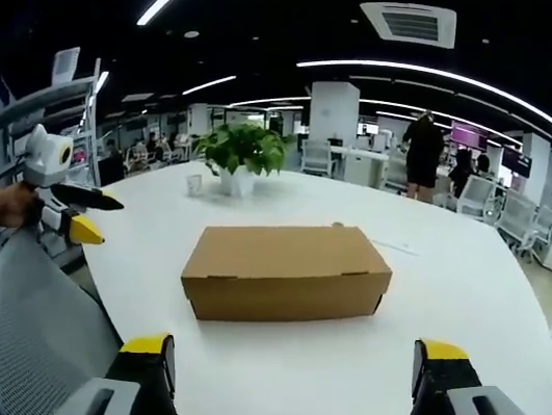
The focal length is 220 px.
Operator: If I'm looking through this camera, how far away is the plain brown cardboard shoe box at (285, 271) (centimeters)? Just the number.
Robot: 27.9
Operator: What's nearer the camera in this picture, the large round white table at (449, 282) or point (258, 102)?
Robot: large round white table at (449, 282)
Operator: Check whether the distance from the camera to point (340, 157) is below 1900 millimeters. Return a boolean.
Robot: false
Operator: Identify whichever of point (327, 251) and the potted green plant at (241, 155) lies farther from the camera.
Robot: potted green plant at (241, 155)
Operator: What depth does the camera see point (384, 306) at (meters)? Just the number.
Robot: 0.321
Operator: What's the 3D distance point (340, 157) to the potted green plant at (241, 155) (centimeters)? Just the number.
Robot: 298.0
